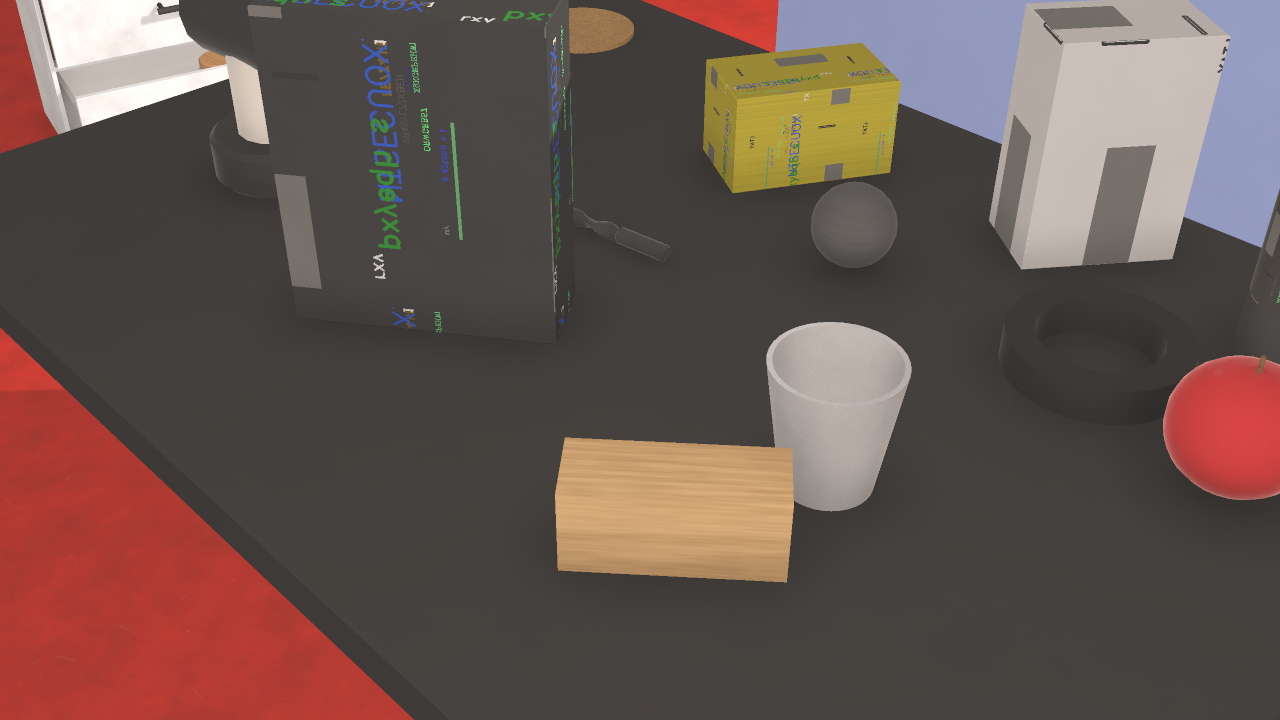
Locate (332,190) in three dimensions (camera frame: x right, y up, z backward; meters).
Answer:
(-0.181, 0.100, -0.841)

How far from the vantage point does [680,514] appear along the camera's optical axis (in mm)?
692

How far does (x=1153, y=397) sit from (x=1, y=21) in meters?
2.807

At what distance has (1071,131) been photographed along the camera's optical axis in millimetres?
896

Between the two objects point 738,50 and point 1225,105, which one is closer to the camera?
point 738,50

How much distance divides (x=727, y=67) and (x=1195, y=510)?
46.5cm

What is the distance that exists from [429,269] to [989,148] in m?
0.472

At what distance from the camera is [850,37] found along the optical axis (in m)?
1.621

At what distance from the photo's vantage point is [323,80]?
800 mm

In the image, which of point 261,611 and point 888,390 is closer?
point 888,390

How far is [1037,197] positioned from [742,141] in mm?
211

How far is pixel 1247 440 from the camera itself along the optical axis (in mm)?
723

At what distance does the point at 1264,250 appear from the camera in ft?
2.754

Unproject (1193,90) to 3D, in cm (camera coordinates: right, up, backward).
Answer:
(34.5, 16.8, -89.1)

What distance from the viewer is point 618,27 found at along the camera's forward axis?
127.3 cm

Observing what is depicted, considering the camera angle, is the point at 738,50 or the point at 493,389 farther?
the point at 738,50

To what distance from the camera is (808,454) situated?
0.732 m
